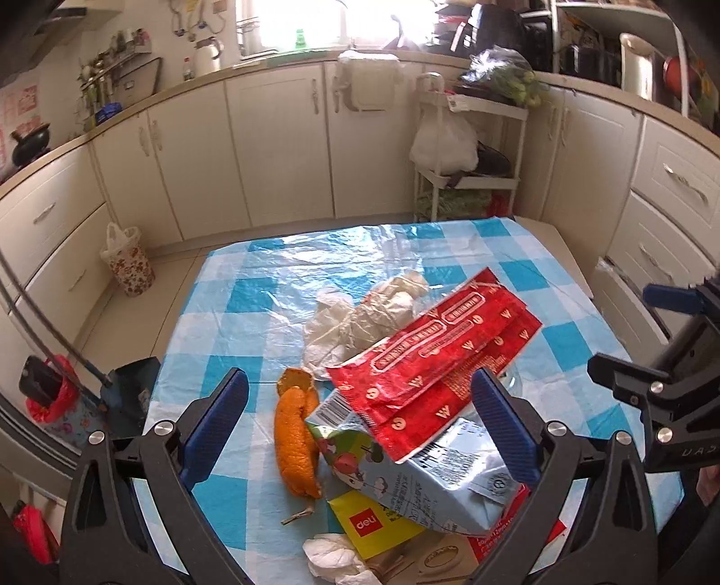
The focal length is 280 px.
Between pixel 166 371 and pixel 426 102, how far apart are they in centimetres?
94.6

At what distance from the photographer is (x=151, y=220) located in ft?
3.270

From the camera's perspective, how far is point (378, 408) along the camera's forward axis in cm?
13.4

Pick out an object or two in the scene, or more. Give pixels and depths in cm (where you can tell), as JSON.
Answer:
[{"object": "light-blue packet", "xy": [432, 477], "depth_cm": 9.8}, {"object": "orange peel", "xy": [297, 443], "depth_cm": 14.8}, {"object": "tissue", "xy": [333, 556]}, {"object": "red wrapper", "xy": [432, 360], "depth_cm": 15.1}, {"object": "crumpled white bag", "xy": [360, 320], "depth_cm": 19.2}, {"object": "table", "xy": [243, 293], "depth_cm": 29.7}]

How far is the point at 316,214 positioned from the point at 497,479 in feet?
3.761

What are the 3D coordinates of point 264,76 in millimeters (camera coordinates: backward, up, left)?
(-717, 762, 331)

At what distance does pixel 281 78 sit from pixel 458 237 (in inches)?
34.31

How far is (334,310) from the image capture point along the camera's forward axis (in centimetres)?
25.0

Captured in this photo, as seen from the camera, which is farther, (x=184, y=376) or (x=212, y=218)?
(x=212, y=218)

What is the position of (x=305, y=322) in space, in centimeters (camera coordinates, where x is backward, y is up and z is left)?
(-26.6, -2.9, 5.1)

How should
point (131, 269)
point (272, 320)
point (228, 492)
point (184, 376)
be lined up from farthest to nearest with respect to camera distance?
point (131, 269) > point (272, 320) > point (184, 376) > point (228, 492)

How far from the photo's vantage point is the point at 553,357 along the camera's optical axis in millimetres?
216

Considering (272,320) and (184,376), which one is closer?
(184,376)

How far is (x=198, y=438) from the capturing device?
0.212ft

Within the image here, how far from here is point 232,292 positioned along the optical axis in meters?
0.299

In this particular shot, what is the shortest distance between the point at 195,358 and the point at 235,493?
13.6cm

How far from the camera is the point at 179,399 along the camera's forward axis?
19.4 centimetres

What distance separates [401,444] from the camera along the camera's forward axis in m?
0.118
